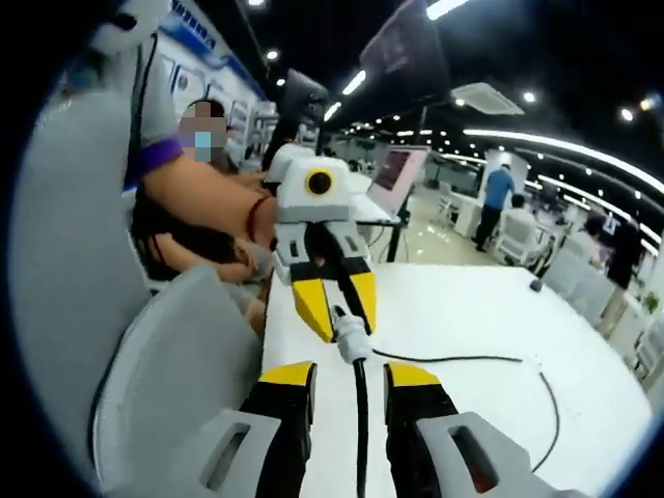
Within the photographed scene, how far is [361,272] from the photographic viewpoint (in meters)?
0.176

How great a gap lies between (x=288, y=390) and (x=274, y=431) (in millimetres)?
26

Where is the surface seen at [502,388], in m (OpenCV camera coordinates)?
(0.314, 0.253, 0.286)

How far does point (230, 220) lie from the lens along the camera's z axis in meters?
0.285

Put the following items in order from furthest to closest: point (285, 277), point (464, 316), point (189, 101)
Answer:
point (189, 101) > point (464, 316) > point (285, 277)

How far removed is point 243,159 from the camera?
356.1 cm

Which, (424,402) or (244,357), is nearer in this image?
(424,402)

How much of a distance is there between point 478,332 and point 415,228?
145.54 inches

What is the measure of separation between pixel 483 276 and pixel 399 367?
0.832 m

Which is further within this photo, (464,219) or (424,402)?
(464,219)

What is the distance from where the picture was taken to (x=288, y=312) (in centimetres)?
44.7

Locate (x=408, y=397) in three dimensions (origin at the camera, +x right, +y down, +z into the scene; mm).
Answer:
(25, 53, 69)

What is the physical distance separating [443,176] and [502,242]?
3642 millimetres

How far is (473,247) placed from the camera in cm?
349.6

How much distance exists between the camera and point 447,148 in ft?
16.428

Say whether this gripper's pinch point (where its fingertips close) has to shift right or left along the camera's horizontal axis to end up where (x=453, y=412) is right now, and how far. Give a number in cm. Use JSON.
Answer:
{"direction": "right", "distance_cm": 3.5}

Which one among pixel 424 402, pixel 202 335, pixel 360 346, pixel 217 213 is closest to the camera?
pixel 424 402

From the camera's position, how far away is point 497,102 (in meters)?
1.748

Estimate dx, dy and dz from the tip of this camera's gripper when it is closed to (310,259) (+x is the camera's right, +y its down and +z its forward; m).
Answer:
(-0.030, -0.061, 0.057)

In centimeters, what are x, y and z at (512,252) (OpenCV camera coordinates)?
(214.9, -8.2, 217.2)

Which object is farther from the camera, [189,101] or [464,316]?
[189,101]

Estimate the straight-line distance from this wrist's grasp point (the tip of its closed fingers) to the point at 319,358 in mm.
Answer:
256

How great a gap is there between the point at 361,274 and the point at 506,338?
51.1 centimetres

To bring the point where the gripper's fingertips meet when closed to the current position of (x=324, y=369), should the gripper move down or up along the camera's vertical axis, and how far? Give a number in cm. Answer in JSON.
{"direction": "down", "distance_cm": 12.1}

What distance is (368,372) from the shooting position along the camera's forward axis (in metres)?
0.334

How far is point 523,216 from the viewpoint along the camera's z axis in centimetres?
193.7

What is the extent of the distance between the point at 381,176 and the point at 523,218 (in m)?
2.313
